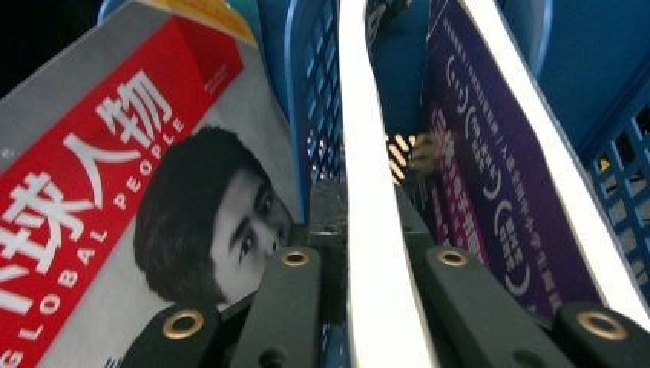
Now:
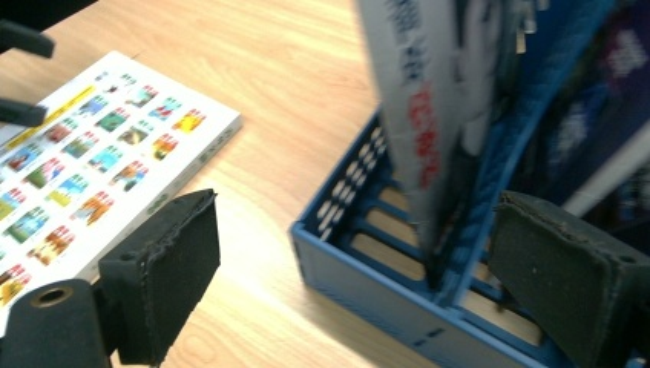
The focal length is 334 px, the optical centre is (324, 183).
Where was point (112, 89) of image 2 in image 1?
out of view
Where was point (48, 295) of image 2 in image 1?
on the gripper
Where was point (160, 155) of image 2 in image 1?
out of view
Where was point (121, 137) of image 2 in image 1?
out of view
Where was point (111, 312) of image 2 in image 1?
on the gripper
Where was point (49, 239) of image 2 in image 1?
out of view
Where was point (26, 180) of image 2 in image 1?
out of view
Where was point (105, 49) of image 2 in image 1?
out of view
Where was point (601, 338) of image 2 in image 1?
on the gripper
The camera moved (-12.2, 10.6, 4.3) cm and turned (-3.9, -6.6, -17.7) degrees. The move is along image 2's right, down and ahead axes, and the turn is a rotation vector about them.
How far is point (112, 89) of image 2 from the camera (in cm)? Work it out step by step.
Match in image 1: out of view, so can't triangulate
Estimated depth: about 33.5 cm
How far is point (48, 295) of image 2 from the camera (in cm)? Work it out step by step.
Match in image 1: it moves with the camera, so can't triangulate
Estimated depth: about 5.8 cm
